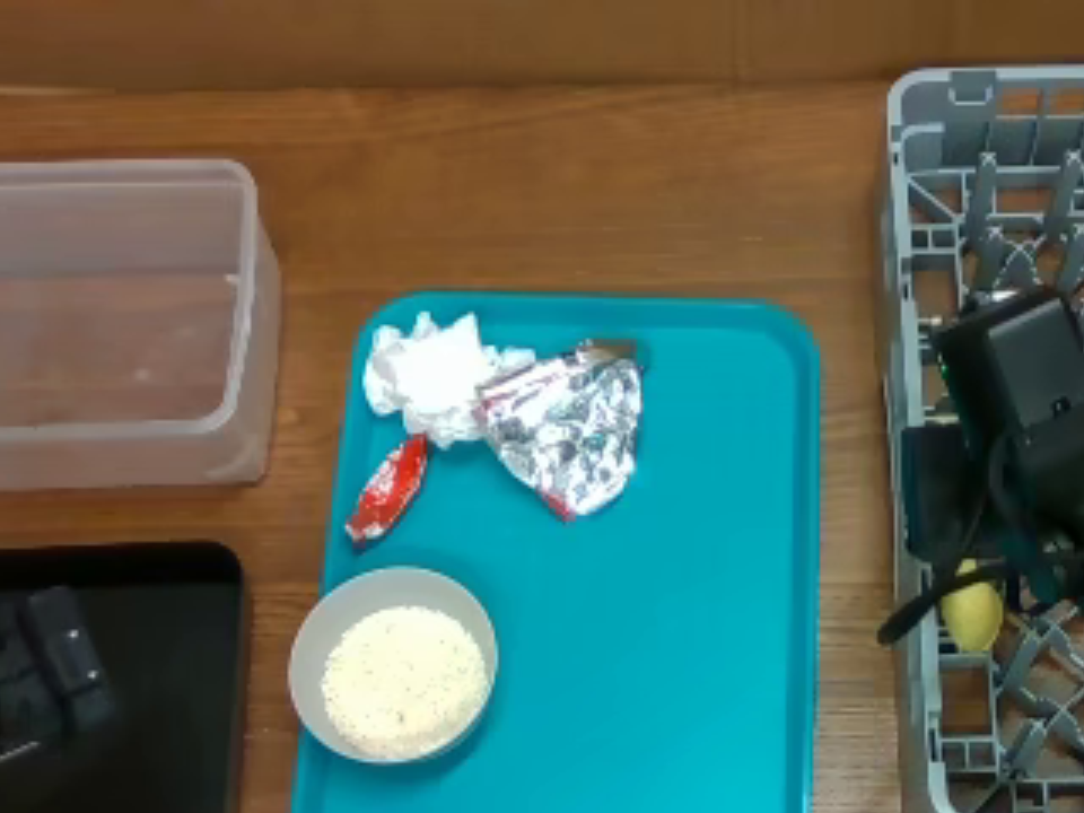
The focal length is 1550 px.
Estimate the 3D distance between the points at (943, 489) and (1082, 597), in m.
0.16
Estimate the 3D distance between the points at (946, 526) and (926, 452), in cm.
3.9
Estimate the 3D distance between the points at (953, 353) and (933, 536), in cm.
13.2
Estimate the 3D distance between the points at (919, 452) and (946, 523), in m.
0.04
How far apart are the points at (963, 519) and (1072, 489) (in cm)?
17.2
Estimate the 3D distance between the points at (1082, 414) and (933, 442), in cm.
12.9
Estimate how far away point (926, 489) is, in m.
0.77
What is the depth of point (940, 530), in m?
0.78
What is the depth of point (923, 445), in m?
0.77
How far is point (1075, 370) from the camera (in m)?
0.65
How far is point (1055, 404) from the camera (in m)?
0.65
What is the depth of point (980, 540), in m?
0.78
